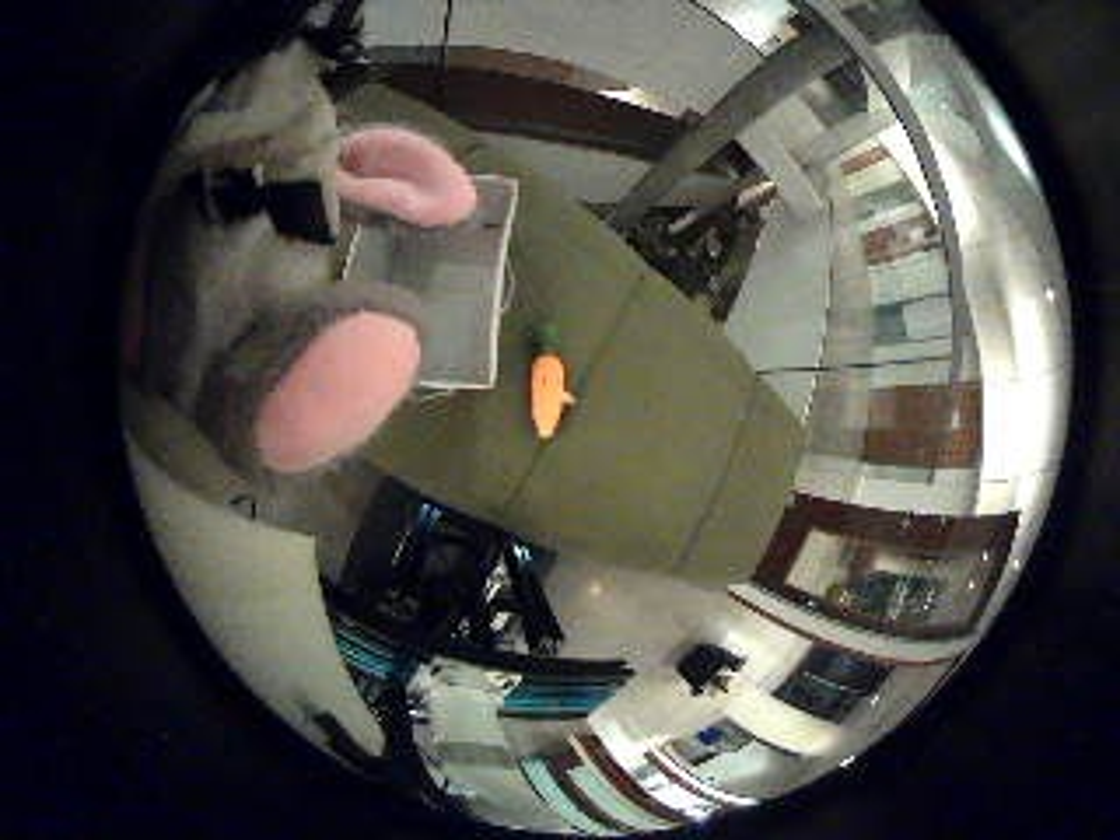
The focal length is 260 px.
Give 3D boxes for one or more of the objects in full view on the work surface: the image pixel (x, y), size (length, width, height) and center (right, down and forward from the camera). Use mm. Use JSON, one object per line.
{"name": "orange toy carrot", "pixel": [551, 397], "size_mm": [213, 84, 64], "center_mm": [-11, -74, 519]}

